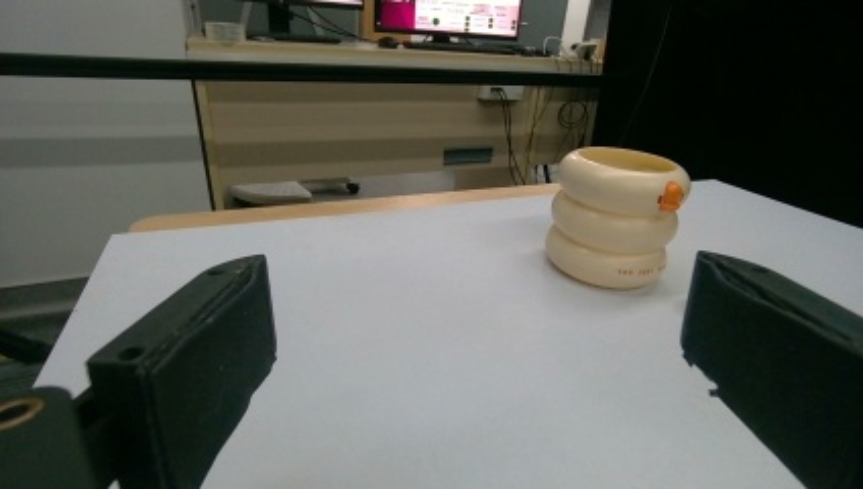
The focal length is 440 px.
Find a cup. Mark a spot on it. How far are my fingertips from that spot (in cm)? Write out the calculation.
Where the fingertips would meet: at (469, 273), depth ≈ 11.4 cm
Cup: at (621, 196), depth ≈ 32.9 cm
Forward = object depth - fingertip depth = 32.9 - 11.4 = 21.5 cm
Right of the fingertips ≈ 13.2 cm
Down from the fingertips ≈ -4.3 cm
Straight-line distance = sqrt(forward^2 + right^2 + down^2) = sqrt(21.5^2 + 13.2^2 + (-4.3)^2) = 25.6 cm
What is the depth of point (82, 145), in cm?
118.5
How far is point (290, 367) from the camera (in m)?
0.261
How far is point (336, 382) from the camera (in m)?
0.253
